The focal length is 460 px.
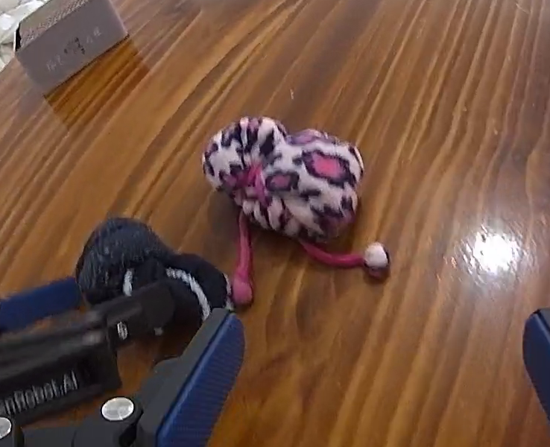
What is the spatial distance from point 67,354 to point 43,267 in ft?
0.565

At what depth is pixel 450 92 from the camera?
25.4 cm

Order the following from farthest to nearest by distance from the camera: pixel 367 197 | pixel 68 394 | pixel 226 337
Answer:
pixel 367 197
pixel 68 394
pixel 226 337

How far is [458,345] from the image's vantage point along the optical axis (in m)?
0.180

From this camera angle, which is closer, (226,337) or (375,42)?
(226,337)

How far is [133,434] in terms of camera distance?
0.262 ft

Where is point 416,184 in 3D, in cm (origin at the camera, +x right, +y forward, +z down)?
(7.3, 22.8, -2.0)

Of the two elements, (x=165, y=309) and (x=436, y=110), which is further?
(x=436, y=110)

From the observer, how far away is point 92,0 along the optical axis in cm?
37.1

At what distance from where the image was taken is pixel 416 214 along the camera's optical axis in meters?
0.219

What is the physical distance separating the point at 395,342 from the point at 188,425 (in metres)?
0.125

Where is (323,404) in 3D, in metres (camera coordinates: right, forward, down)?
(0.018, 0.186, 0.078)

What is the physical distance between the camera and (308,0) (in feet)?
1.160

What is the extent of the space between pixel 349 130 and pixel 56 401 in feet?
0.684

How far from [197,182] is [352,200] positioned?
0.358 ft

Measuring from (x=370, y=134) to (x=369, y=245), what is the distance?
0.072 meters

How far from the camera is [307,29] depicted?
12.96 inches

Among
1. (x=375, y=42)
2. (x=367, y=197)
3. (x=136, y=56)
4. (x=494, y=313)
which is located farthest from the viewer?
(x=136, y=56)

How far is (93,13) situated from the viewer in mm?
381

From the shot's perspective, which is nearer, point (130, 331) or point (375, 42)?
point (130, 331)

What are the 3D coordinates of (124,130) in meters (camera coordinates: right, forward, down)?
(-0.117, 0.329, -0.067)

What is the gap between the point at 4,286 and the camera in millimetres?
288

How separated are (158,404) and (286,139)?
0.153 meters
